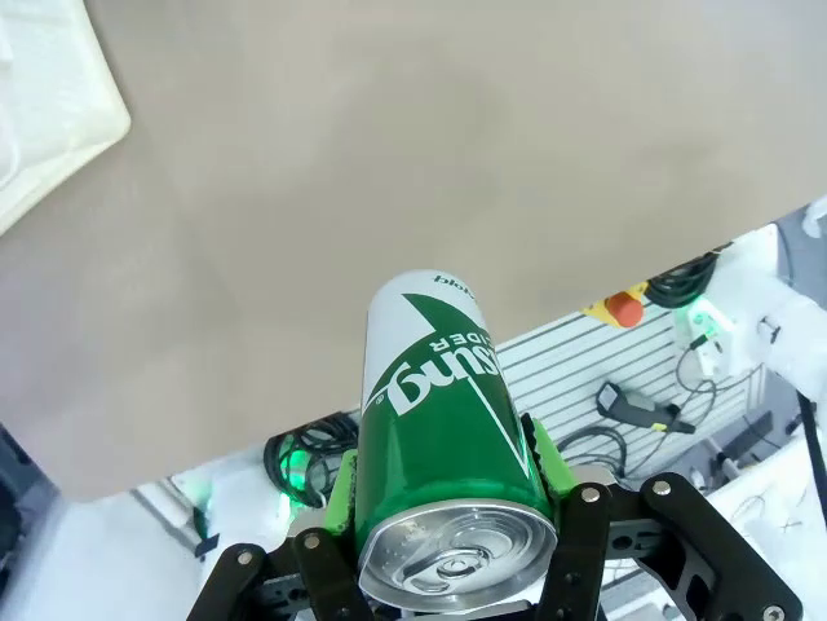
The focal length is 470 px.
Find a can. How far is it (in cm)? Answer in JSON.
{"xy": [446, 441], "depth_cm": 10.9}
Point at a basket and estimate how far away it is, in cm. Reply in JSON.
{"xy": [52, 117], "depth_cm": 29.4}
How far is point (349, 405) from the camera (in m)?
0.479
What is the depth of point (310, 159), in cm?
36.3
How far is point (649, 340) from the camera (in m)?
0.669
